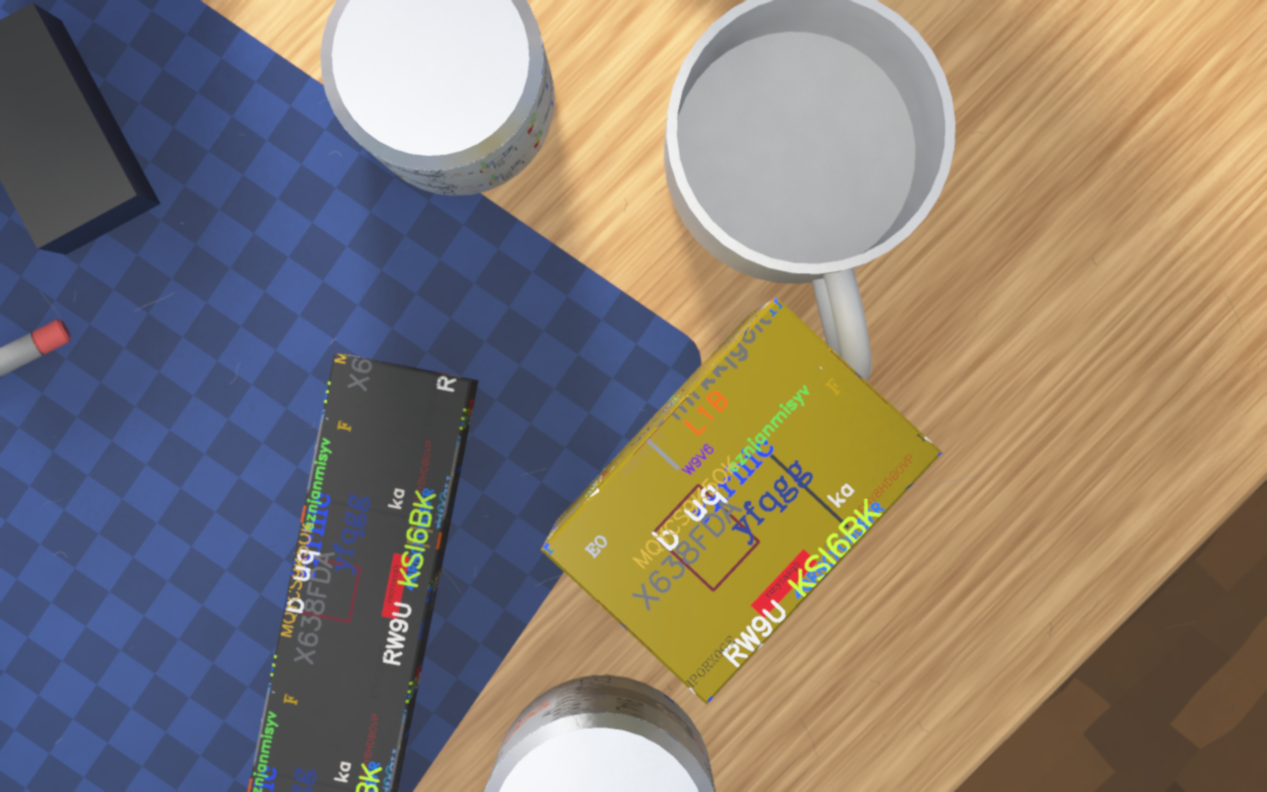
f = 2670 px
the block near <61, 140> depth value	86 centimetres
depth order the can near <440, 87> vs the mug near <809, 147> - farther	the mug
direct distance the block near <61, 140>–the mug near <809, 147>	25 centimetres
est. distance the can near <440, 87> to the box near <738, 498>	15 centimetres
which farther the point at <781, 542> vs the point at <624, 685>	the point at <624, 685>
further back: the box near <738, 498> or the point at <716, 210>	the point at <716, 210>
